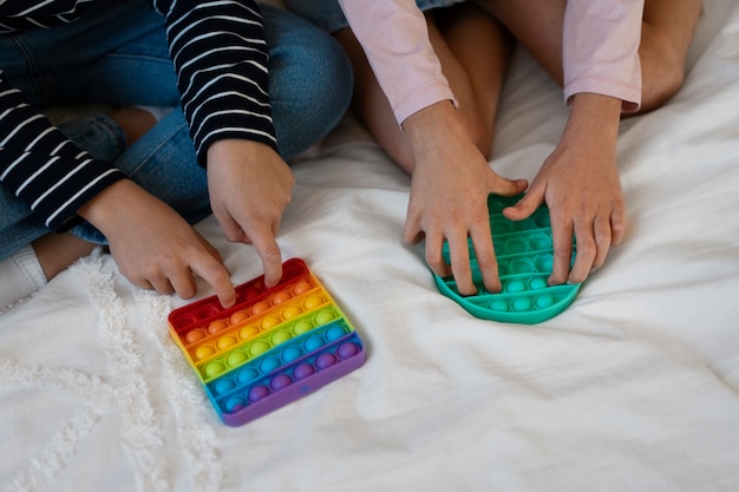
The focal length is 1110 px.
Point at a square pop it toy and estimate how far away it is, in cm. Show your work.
Pixel: (266, 343)
Edges: (188, 360), (353, 327)
Span in the image = √((353 − 188)² + (360 − 327)²) = 168 px
Actual span ≈ 12.1 cm
Depth = focal length × actual span / span in the image = 1110 × 12.1 / 168 = 79.9 cm
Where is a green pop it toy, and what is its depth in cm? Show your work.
Pixel: (515, 270)
Edges: (510, 322), (520, 196)
Span in the image = √((520 − 510)² + (322 − 196)²) = 126 px
Actual span ≈ 9.4 cm
Depth = focal length × actual span / span in the image = 1110 × 9.4 / 126 = 82.8 cm
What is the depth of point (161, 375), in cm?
79.4
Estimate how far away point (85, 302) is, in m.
0.853
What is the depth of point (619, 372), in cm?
74.3
